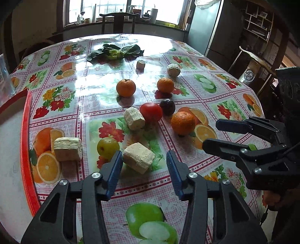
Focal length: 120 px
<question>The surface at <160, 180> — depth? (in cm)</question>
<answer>12.4 cm</answer>
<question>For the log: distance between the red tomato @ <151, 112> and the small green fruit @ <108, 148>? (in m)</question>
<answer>0.075 m</answer>
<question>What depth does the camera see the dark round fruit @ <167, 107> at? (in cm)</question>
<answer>18.0 cm</answer>
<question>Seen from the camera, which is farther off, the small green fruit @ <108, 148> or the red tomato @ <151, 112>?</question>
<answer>the red tomato</answer>
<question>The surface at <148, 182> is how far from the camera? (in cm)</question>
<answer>12.1 cm</answer>
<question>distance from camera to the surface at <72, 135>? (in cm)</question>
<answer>14.2 cm</answer>
